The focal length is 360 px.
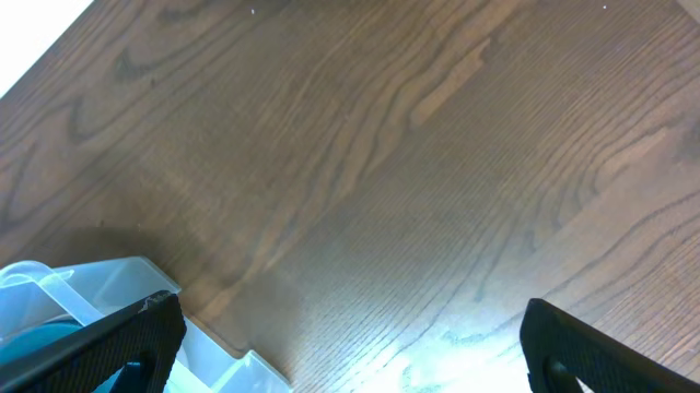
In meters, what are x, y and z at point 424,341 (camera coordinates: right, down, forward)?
(0.084, 0.158, 0.381)

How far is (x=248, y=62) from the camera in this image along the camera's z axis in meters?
0.385

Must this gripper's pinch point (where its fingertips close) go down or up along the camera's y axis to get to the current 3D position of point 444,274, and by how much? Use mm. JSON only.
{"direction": "down", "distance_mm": 50}

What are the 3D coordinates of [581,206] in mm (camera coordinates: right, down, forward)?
(243, 12, 365)

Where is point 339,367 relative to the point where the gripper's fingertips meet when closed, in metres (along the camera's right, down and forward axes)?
(-0.008, 0.155, 0.293)

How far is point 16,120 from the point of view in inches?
16.10

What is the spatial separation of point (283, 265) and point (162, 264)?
5.54 inches

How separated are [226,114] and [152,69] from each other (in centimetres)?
10.1

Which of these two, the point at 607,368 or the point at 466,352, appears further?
the point at 466,352

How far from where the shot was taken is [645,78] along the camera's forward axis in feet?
1.168

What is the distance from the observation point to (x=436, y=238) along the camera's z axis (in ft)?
1.234

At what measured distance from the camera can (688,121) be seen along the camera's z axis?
35.5cm

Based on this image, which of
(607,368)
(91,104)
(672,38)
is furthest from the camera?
(91,104)

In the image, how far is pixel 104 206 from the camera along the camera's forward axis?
0.404 meters

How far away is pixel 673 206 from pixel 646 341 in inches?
5.58

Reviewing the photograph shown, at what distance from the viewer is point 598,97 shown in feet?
1.181

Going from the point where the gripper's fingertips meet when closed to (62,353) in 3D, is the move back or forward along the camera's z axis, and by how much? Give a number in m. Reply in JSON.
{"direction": "back", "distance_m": 0.029}

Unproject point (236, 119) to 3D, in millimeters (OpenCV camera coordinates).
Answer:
(-120, -83, 388)

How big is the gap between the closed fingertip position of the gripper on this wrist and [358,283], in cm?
29.5

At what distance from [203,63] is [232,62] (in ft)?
0.106

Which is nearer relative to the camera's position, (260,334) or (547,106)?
(547,106)

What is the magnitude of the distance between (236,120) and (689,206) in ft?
1.573

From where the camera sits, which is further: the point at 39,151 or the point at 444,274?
the point at 39,151

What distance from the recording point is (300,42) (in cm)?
38.0

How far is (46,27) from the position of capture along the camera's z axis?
0.392m

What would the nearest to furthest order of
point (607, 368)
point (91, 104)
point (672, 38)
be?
point (607, 368) < point (672, 38) < point (91, 104)

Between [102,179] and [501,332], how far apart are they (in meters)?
0.474
